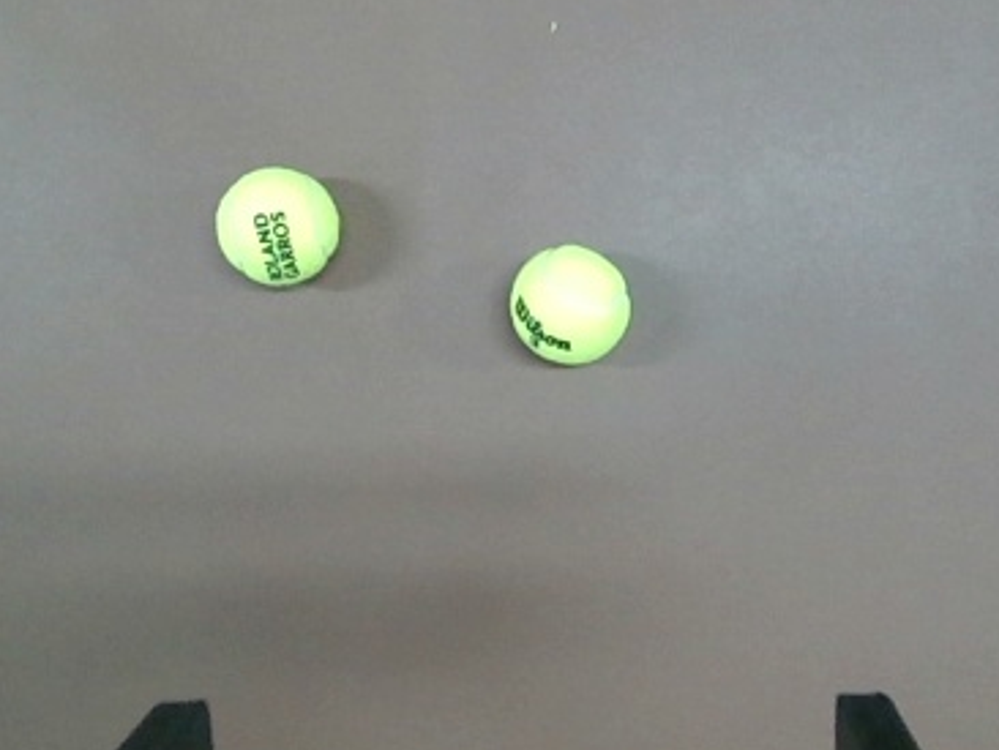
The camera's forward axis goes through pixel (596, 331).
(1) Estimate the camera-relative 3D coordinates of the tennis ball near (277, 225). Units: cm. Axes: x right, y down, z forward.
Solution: (-17.6, -5.9, 58.1)
